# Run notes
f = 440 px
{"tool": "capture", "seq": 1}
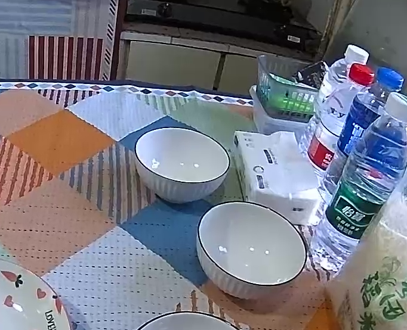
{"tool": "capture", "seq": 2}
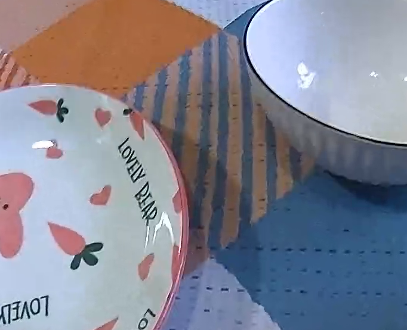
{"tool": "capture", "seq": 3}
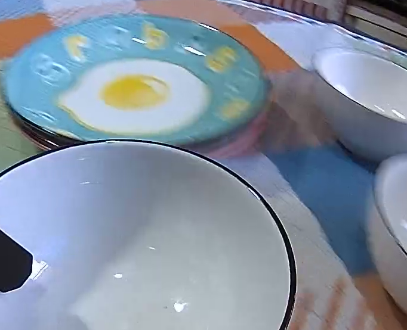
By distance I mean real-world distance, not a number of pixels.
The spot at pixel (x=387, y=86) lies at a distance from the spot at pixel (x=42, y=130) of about 30.0 cm.
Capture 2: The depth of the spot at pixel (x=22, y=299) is 17.3 cm.
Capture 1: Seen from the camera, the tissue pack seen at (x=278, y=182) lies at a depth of 56.8 cm.
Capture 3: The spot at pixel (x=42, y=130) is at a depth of 26.8 cm.
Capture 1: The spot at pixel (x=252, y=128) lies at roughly 77.3 cm from the camera.
